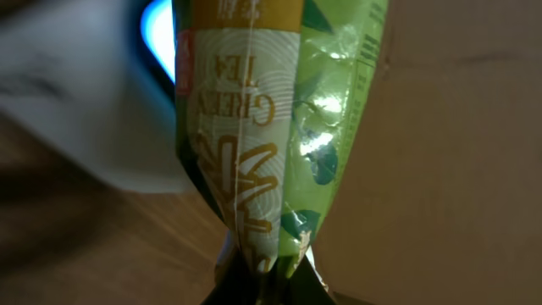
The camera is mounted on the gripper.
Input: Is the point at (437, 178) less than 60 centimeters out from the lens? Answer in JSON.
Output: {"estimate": true}
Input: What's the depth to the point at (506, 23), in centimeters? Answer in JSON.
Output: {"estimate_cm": 17.9}
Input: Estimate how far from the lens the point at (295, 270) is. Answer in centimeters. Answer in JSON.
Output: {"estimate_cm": 6.8}
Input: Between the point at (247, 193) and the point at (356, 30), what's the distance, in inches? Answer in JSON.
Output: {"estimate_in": 1.9}
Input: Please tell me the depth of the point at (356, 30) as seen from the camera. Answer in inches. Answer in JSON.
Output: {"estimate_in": 2.7}
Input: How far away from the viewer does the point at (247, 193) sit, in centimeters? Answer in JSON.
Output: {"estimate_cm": 6.5}
